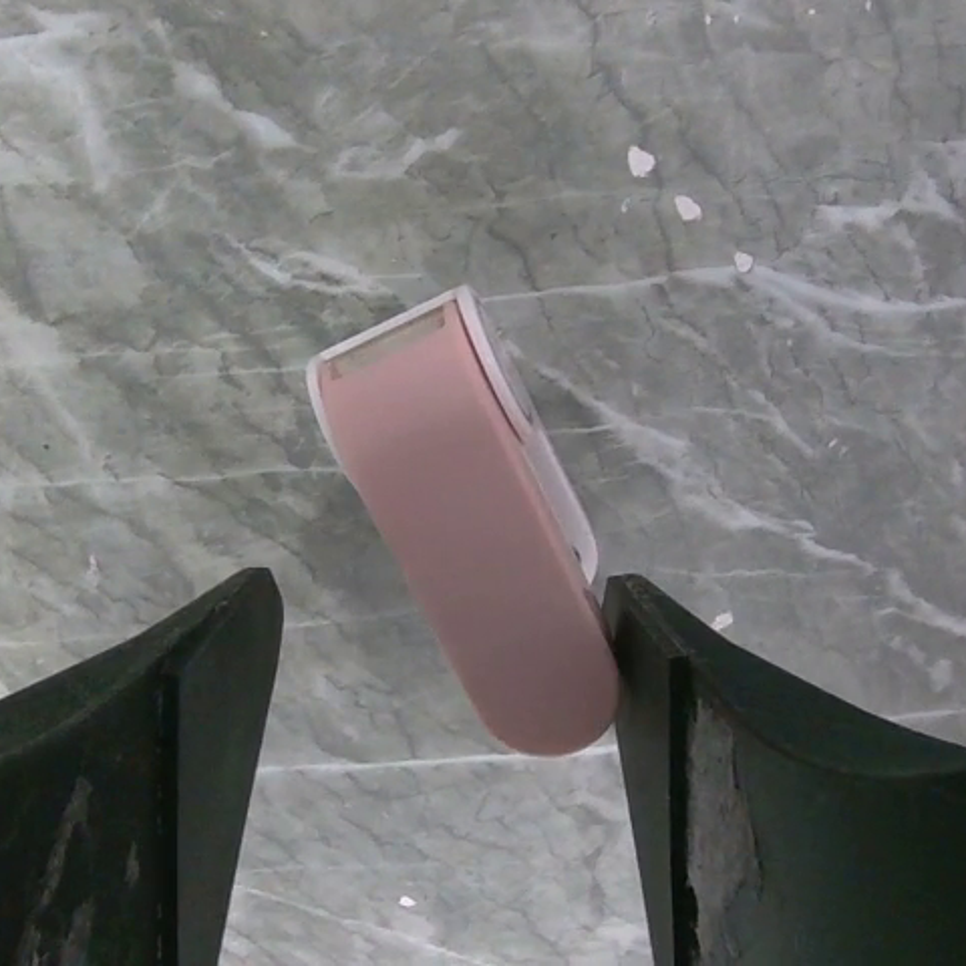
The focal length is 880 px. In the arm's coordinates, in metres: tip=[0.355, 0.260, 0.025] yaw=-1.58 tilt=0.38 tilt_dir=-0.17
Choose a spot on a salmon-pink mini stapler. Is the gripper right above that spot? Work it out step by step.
Salmon-pink mini stapler: at (423, 411)
Going straight down, the gripper lands at: (436, 537)
Error right in the image ≈ -0.001 m
Error up in the image ≈ 0.044 m
Image right, in the arm's axes = (cos(yaw), sin(yaw)) = (cos(-1.58), sin(-1.58)) = (-0.009, -1.000)
Image up, in the arm's axes = (-sin(yaw), cos(yaw)) = (1.000, -0.009)
Move = error right · image right + error up · image up = -0.001 · (-0.009, -1.000) + 0.044 · (1.000, -0.009) = (0.044, 0.001) m
Target = tip + move = (0.355, 0.260) + (0.044, 0.001) = (0.399, 0.261) m
Distance to move = √(0.044² + 0.001²) = 0.044 m
Lined up (within 0.02 m)? 0.044 ≥ 0.02, so no
